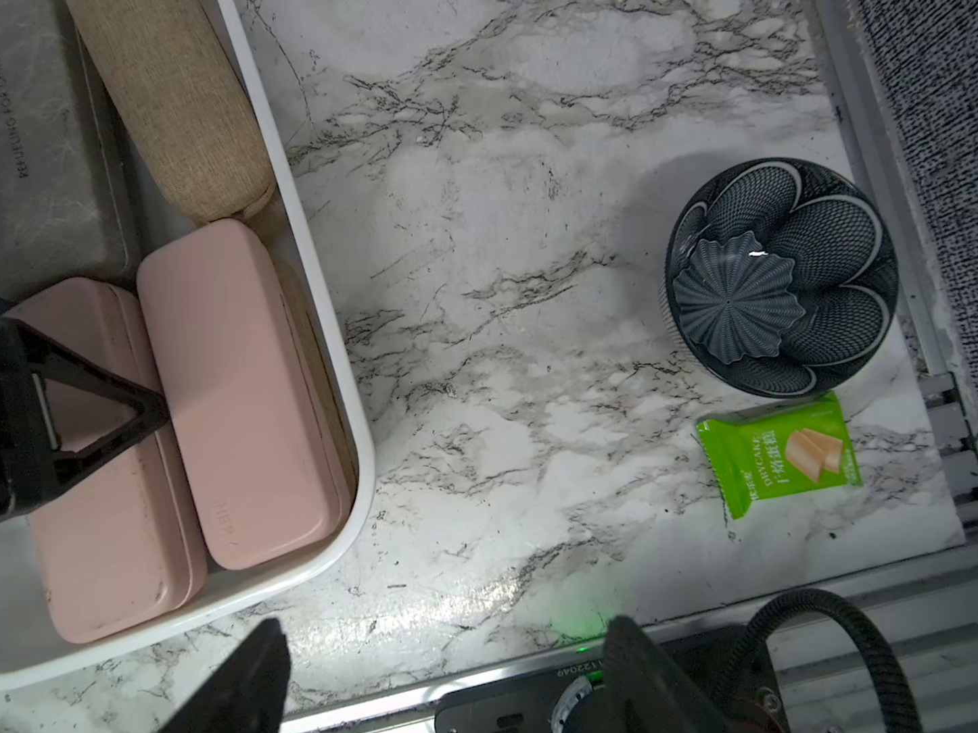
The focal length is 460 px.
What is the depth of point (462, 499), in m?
0.29
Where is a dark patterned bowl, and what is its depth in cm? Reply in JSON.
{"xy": [784, 281], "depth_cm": 27.0}
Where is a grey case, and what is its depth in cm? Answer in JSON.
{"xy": [23, 141], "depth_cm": 24.0}
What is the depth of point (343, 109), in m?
0.31
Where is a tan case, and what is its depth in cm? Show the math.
Position in the image: (172, 97)
Endpoints: (126, 126), (236, 72)
Size in pixels = sqrt((236 - 126)^2 + (126 - 72)^2) = 123 px
True size: about 6.2 cm
Distance from the camera = focal length * true size / size in pixels = 460 * 6.2 / 123 = 23.2 cm
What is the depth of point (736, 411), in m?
0.29
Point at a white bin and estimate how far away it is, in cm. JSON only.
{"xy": [249, 598], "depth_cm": 22.4}
